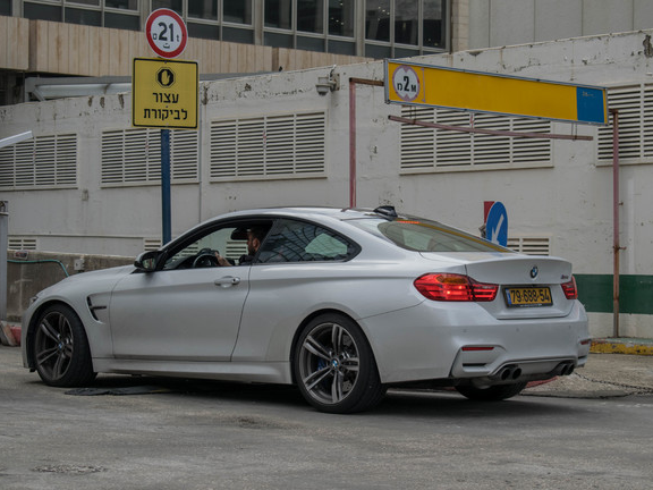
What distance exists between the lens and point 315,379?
841cm

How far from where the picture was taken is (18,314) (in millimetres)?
16484

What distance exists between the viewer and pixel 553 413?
8.58m

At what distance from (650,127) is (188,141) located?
372 inches

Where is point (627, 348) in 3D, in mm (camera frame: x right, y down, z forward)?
(3495, 1205, 14065)

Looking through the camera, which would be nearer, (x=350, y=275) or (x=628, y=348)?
(x=350, y=275)

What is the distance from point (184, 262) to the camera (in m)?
9.50

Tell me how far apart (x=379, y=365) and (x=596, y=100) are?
25.9 ft

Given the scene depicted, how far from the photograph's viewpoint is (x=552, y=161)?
16.6 metres

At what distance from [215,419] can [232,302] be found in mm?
1170

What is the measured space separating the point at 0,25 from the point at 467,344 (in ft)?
86.7

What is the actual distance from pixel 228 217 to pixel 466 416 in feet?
8.05

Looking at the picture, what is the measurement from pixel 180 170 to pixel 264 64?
44.2 ft

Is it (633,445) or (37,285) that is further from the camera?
(37,285)

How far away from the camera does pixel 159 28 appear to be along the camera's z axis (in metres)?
13.4

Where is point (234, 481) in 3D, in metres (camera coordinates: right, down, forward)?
(-0.43, 1.11, 5.69)

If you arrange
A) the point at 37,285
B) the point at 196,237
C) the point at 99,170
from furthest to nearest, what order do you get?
the point at 99,170 > the point at 37,285 > the point at 196,237

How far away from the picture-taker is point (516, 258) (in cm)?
818

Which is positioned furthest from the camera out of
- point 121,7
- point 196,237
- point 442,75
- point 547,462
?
point 121,7

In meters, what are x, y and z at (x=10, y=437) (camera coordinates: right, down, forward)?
(-1.80, 1.09, 6.90)

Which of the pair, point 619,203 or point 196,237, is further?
point 619,203

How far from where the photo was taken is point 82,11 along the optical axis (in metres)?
33.2

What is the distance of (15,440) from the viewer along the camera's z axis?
6776mm
